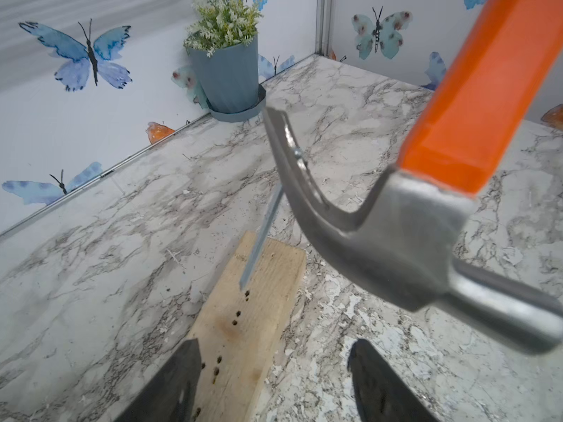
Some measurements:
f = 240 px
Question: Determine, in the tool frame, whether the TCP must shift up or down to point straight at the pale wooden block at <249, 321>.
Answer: Down.

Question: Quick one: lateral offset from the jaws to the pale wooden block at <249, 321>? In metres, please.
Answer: Left by 0.020m.

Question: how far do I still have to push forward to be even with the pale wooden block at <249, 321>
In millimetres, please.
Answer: 103mm.

